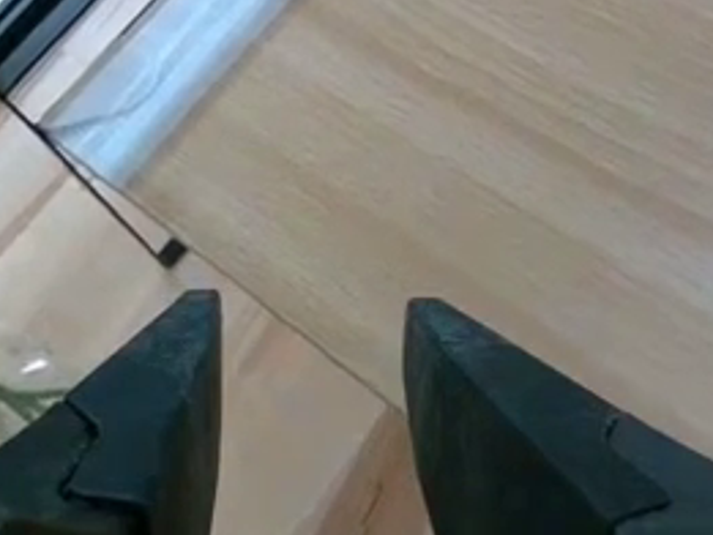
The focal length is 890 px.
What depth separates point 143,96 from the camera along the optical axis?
0.33 meters

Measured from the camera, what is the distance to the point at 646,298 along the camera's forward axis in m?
0.28

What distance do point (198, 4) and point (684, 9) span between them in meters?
0.18

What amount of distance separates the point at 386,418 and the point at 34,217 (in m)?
0.23

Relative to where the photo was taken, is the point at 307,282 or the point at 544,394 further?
the point at 307,282

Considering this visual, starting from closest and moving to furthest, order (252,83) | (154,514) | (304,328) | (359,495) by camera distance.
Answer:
(154,514)
(304,328)
(252,83)
(359,495)

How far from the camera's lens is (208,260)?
300 mm

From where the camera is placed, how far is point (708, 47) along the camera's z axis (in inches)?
11.86

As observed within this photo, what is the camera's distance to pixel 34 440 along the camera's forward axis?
0.220 ft

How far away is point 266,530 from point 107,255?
0.554ft

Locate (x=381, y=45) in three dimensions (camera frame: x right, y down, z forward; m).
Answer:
(0.008, -0.081, 0.320)

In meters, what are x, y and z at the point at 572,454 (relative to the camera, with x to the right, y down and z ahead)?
(0.016, 0.014, 0.072)

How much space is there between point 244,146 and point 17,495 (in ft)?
0.86

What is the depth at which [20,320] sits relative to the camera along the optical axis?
467 mm

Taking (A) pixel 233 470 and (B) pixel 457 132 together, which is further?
(A) pixel 233 470

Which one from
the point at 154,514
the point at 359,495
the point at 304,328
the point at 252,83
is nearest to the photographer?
the point at 154,514

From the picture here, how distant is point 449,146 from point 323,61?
0.190 feet

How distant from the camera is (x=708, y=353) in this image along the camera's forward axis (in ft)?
0.88

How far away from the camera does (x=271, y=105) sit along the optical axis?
1.043 feet

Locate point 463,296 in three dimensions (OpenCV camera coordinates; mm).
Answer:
(32, 8, 283)

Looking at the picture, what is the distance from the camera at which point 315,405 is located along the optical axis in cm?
42.7

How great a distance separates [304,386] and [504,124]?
0.596ft
